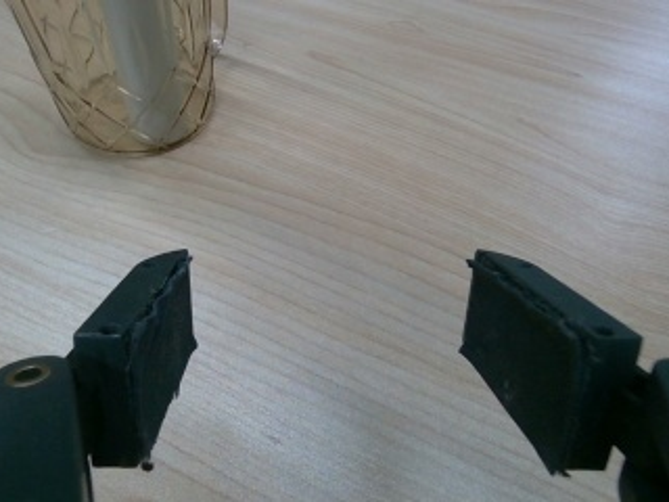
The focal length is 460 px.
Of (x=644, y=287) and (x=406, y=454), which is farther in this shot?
(x=644, y=287)

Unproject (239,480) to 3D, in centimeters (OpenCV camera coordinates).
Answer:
(-2.8, 6.6, 12.9)

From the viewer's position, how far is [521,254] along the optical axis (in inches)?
7.42

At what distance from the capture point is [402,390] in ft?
0.49

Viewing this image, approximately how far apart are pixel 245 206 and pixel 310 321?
0.06 metres

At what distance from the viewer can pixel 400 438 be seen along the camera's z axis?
0.14m

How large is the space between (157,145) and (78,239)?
0.05 m

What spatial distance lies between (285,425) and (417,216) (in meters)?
0.10

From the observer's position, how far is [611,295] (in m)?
0.18

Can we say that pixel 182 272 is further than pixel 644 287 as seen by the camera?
No

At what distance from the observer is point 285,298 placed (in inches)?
6.47

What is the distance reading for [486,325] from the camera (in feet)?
0.32

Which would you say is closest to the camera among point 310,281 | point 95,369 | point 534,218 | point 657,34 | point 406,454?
point 95,369

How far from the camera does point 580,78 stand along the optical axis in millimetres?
266

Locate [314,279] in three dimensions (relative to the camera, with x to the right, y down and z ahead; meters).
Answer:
(-0.008, 0.011, 0.170)

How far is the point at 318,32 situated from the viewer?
267 millimetres

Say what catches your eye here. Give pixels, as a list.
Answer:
- glass (124, 67)

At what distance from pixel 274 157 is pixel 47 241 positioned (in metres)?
0.10
